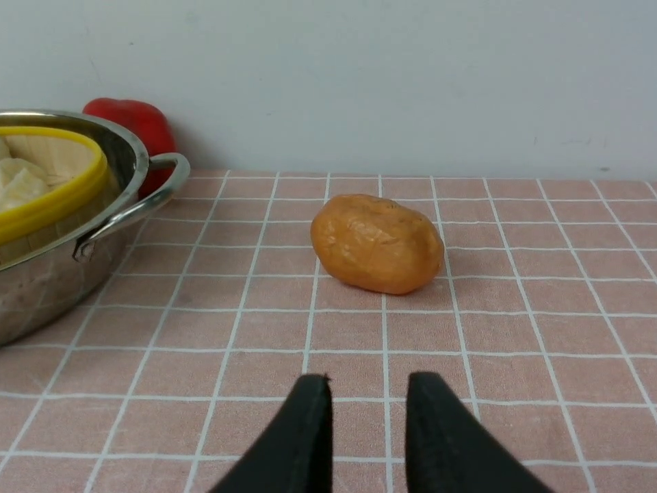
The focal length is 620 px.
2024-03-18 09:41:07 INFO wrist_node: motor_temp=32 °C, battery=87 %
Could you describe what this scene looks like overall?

A lumpy orange-brown object sits on a counter of pinkish-brown tiles with pale grout lines, in front of a plain light wall. On the left is a shiny metal pot holding something with a yellow rim, and a red object is partly hidden behind it. Two dark gripper fingers reach in from the bottom edge.

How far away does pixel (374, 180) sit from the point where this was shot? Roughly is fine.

Around 20 inches.

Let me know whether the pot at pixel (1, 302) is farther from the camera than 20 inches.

No

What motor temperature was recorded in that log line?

32 °C

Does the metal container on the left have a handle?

Yes, it does.

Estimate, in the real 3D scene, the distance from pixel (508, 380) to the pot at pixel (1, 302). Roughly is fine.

roughly 10 inches

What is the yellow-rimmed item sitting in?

A metal pot

